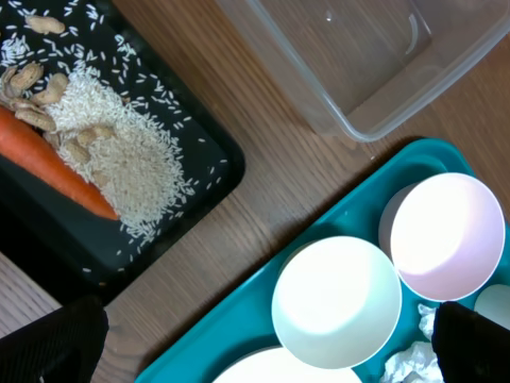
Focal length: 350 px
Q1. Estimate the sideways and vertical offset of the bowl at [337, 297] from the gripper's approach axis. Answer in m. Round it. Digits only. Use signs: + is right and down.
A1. 0.06, 0.17

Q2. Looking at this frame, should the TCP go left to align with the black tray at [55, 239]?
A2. Yes.

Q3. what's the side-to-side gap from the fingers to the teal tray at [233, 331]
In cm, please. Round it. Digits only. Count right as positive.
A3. -4

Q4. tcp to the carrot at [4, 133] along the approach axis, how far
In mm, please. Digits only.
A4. 181

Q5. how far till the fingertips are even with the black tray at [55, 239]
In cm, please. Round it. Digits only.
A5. 18

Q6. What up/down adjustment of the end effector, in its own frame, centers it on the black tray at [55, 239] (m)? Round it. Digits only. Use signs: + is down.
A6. 0.09

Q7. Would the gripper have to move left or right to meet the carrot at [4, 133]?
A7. left

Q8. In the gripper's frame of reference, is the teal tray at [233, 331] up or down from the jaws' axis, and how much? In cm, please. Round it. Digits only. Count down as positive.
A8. 19

